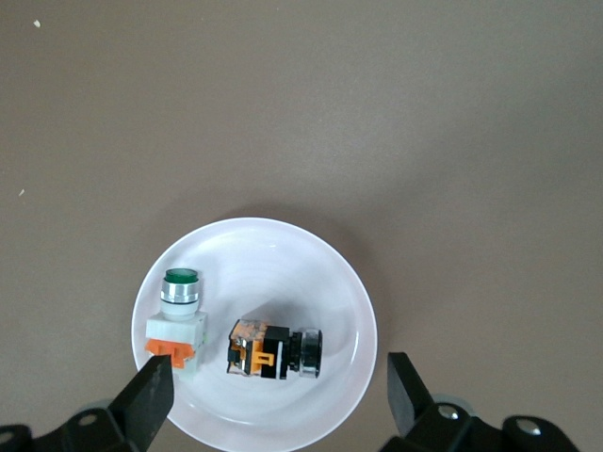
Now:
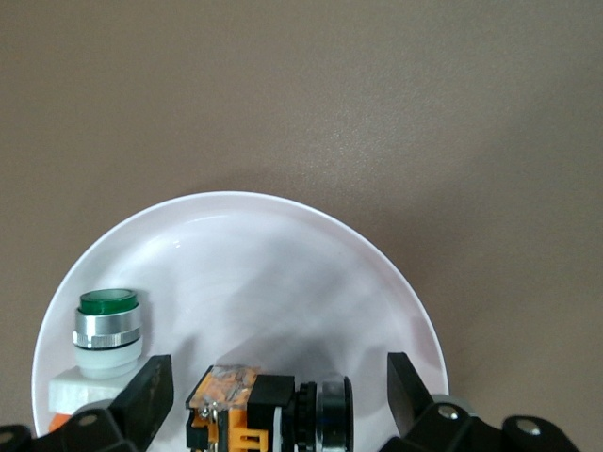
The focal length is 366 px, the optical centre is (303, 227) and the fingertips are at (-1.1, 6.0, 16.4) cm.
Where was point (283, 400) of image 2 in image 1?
[283, 338]
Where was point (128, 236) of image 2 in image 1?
[195, 238]
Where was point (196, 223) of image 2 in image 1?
[234, 234]
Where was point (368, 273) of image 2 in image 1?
[337, 270]
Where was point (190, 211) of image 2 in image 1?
[233, 226]
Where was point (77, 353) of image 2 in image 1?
[163, 304]
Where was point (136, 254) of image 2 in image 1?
[197, 248]
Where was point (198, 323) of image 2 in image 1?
[232, 293]
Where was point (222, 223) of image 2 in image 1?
[251, 235]
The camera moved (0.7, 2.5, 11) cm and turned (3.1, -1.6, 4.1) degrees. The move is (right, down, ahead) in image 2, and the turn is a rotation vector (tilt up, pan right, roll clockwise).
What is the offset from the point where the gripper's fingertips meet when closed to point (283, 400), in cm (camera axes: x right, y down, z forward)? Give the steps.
Match in image 1: (283, 338)
Lens distortion: small
Corrected for the turn = (283, 338) rotated by (-3.1, 1.6, -4.1) degrees = (302, 361)
Parallax in y = 361 - 400 = -39 px
Pixels from centre = 361 - 227 = 134 px
Depth = (focal length * move down - pixels from centre * move ahead) / parallax = (366 * 2.5 - 134 * 11) / (-39) = (915 - 1474) / (-39) = -559 / (-39) = 14.3 cm
Right of the camera = (x - centre x) * depth / focal length = (283 - 303) * 14.3 / 366 = -0.8 cm
Down from the camera = (y - centre y) * depth / focal length = (400 - 227) * 14.3 / 366 = 6.8 cm
Offset = (right, down, depth) - fingertips = (-0.8, 6.8, 14.3) - (-1.1, 6.0, 16.4) = (0.3, 0.8, -2.1) cm
Between the fingers? yes
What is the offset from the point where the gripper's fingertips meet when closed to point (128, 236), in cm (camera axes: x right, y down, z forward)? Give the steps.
Match in image 1: (195, 238)
Lens distortion: small
Corrected for the turn = (195, 238) rotated by (-3.1, 1.6, -4.1) degrees = (207, 265)
Parallax in x = 207 - 128 = 79 px
Pixels from centre = 207 - 303 = -96 px
Depth = (focal length * move right - pixels from centre * move ahead) / parallax = (366 * 0.7 - (-96) * 11) / 79 = (256.2 - (-1056)) / 79 = 1312.2 / 79 = 16.6 cm
Right of the camera = (x - centre x) * depth / focal length = (128 - 303) * 16.6 / 366 = -7.9 cm
Down from the camera = (y - centre y) * depth / focal length = (236 - 227) * 16.6 / 366 = 0.4 cm
Offset = (right, down, depth) - fingertips = (-7.9, 0.4, 16.6) - (-1.1, 6.0, 16.4) = (-6.8, -5.6, 0.2) cm
Between the fingers? no
